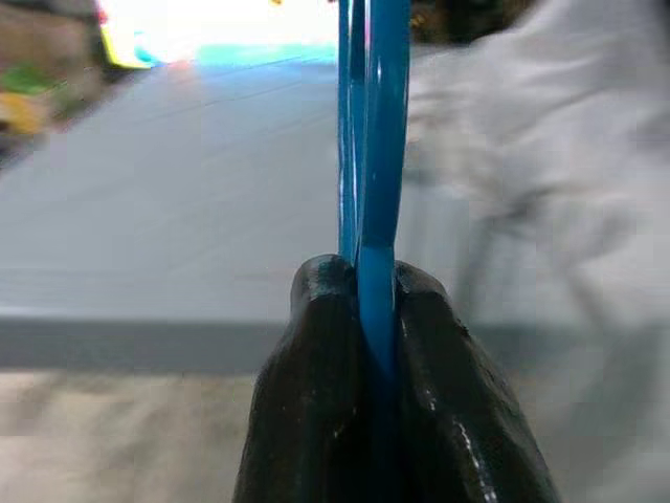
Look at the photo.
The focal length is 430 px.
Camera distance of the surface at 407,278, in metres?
0.076 m

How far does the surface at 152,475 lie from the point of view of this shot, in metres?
0.825 m

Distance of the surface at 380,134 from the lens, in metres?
0.068 m

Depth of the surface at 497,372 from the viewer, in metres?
0.064 m

